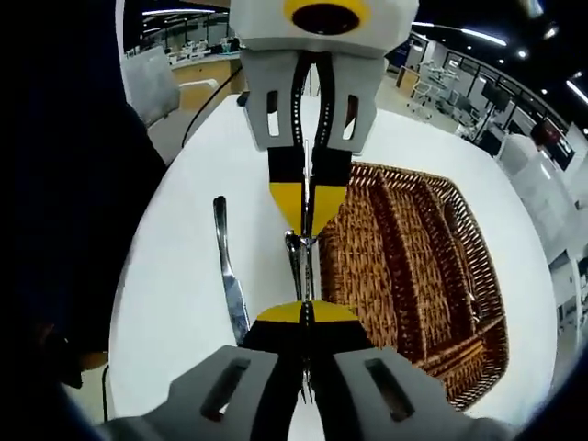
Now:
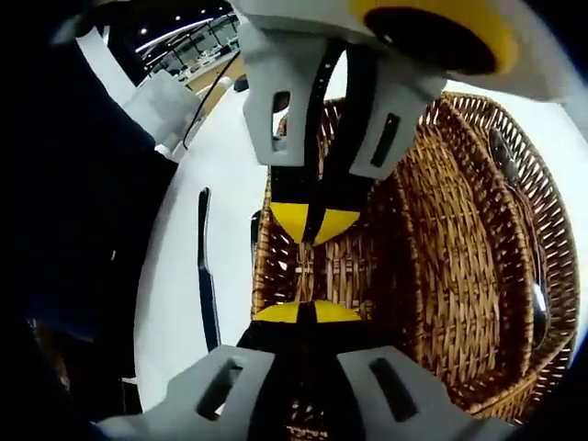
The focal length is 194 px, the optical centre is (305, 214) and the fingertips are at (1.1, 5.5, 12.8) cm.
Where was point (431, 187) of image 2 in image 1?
[406, 233]
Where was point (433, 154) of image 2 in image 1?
[407, 213]
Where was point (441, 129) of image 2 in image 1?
[414, 195]
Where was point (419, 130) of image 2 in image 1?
[399, 194]
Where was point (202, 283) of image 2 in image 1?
[229, 287]
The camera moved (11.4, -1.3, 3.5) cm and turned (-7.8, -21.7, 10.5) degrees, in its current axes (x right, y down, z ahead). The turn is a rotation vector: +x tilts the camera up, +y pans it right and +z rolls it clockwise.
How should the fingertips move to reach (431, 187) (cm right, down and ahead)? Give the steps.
In image 1: (406, 233)
Lens distortion: noticeable, but triangulation still works here
With the camera's turn undone = (406, 233) rotated by (7.8, 21.7, -10.5) degrees = (530, 174)
Disparity in x = 530 - 431 = 99 px
Pixels from centre = 530 - 305 = 225 px
Depth = (focal length * move right - pixels from centre * move ahead) / disparity = (194 * 11.4 - 225 * 3.5) / 99 = (2211.6 - 787.5) / 99 = 1424.1 / 99 = 14.4 cm
Right of the camera ~ 11.1 cm
Down from the camera ~ -2.3 cm
Offset = (right, down, depth) - fingertips = (11.1, -2.3, 14.4) - (1.1, 5.5, 12.8) = (10.0, -7.8, 1.6) cm
Between the fingers? no
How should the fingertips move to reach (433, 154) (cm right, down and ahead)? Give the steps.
In image 1: (407, 213)
Lens distortion: noticeable, but triangulation still works here
With the camera's turn undone = (407, 213) rotated by (7.8, 21.7, -10.5) degrees = (529, 146)
Disparity in x = 529 - 433 = 96 px
Pixels from centre = 529 - 305 = 224 px
Depth = (focal length * move right - pixels from centre * move ahead) / disparity = (194 * 11.4 - 224 * 3.5) / 96 = (2211.6 - 784) / 96 = 1427.6 / 96 = 14.9 cm
Right of the camera ~ 12.1 cm
Down from the camera ~ -5.7 cm
Offset = (right, down, depth) - fingertips = (12.1, -5.7, 14.9) - (1.1, 5.5, 12.8) = (11.0, -11.2, 2.1) cm
Between the fingers? no
